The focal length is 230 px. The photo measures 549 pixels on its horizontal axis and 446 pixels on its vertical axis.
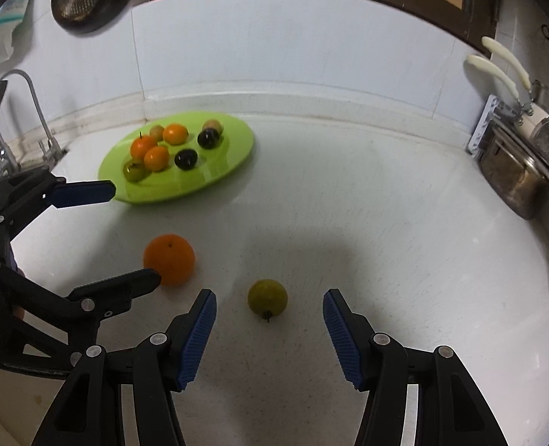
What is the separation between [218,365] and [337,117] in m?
0.415

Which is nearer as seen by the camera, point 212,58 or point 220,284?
point 220,284

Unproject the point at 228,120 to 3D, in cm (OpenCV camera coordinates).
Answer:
(-6.8, -15.6, 32.6)

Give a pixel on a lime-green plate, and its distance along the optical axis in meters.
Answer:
(228, 159), 0.263 meters

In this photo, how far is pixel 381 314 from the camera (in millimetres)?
165

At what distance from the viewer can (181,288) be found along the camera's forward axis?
17.3 centimetres

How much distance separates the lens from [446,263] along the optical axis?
0.652 feet

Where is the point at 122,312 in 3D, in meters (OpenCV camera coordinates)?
(-0.079, 0.046, 0.096)

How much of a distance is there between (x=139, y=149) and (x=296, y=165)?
20.5 centimetres

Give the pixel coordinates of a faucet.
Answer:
(35, 99)

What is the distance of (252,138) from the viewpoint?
0.943 feet

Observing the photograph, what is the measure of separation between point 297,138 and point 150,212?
0.228 metres

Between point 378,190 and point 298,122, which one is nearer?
point 378,190

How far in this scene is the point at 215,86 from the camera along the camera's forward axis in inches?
14.03

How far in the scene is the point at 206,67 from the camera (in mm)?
328

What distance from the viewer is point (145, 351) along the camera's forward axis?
6.3 centimetres

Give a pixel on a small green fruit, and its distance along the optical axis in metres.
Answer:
[268, 296], 0.150 metres

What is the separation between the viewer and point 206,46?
0.973 ft

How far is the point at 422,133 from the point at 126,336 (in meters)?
0.562

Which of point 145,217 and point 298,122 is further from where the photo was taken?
point 298,122
